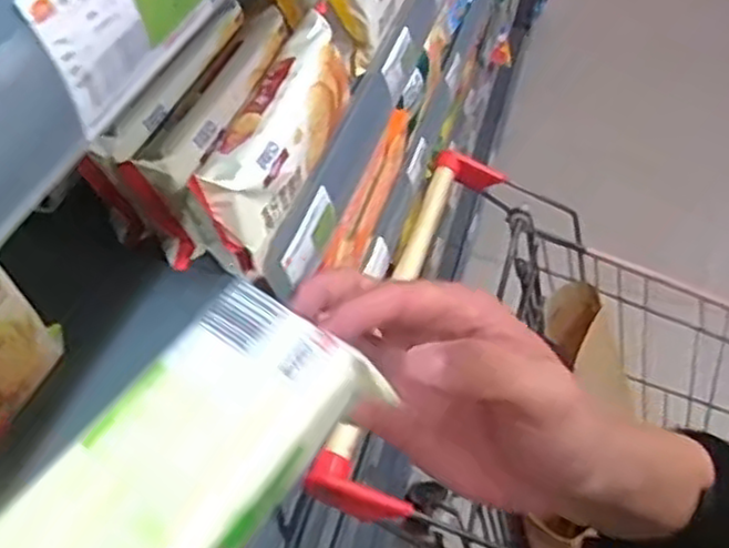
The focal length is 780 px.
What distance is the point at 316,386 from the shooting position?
27.5cm

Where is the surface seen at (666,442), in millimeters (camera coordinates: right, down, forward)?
(131, 74, 367)

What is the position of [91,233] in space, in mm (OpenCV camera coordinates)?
(-173, -25, 473)

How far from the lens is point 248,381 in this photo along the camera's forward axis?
0.874ft

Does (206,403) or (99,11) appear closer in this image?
(99,11)

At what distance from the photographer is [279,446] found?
0.860 ft

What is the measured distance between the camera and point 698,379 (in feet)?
3.557

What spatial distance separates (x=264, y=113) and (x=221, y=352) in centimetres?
23.5

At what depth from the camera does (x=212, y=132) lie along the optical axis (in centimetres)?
46.8

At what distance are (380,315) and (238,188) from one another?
0.143 metres

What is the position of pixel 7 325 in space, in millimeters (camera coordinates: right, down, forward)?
(-178, 26, 369)

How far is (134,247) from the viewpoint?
1.564 ft

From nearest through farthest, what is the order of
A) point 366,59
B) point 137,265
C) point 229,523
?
1. point 229,523
2. point 137,265
3. point 366,59

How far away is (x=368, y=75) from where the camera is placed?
24.88 inches

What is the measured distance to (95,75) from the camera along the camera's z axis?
0.202 meters

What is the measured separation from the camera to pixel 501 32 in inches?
74.35

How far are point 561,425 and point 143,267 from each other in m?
0.272

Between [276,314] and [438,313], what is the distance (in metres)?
0.073

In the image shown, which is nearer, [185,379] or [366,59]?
[185,379]

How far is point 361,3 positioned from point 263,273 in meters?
0.255

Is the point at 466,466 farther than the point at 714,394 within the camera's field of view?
No

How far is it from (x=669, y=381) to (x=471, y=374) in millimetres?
893

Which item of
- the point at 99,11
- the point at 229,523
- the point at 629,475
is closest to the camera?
the point at 99,11
